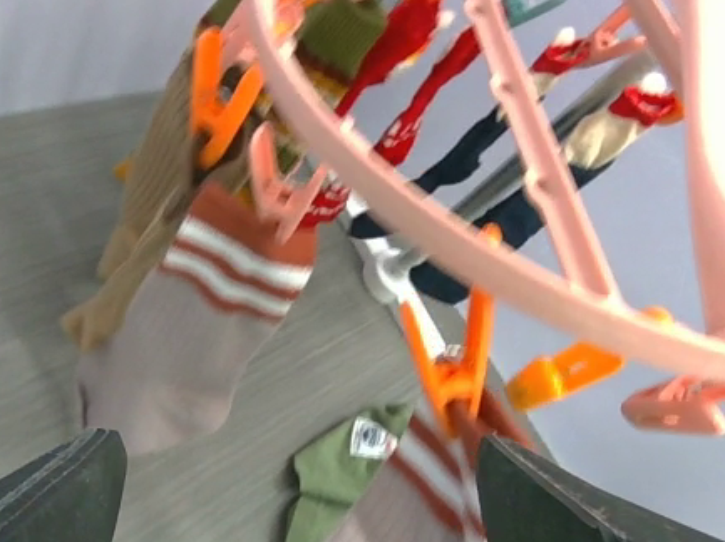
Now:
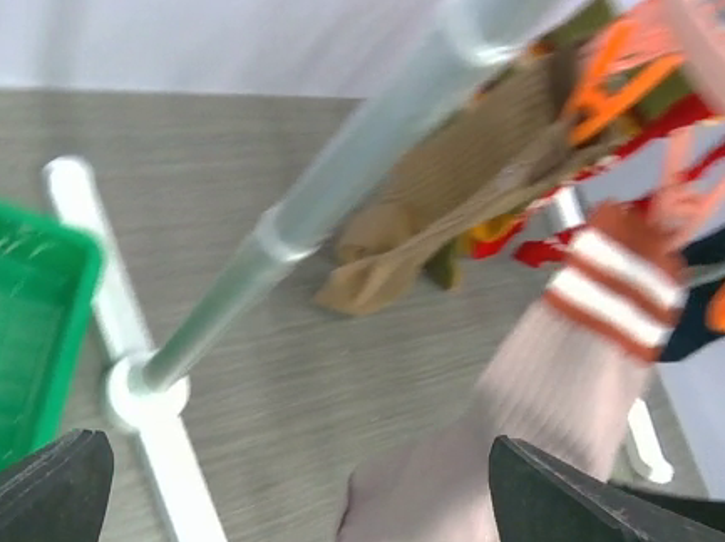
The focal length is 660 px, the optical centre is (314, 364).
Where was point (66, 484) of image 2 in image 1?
on the gripper
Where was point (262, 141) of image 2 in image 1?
out of view
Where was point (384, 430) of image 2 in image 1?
[172, 456]
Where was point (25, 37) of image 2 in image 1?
out of view
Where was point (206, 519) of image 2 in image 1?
out of view
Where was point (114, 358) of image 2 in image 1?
out of view
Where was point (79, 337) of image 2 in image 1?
out of view
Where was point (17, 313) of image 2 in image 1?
out of view
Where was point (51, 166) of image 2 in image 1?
out of view
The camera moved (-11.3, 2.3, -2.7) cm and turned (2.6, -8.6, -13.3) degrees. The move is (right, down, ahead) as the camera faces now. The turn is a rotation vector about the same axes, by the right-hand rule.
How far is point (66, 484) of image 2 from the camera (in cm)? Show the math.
In image 1: it moves with the camera, so can't triangulate
Depth ≈ 12.2 cm
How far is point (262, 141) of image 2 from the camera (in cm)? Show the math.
In image 1: out of view, so can't triangulate
Depth ≈ 61.3 cm
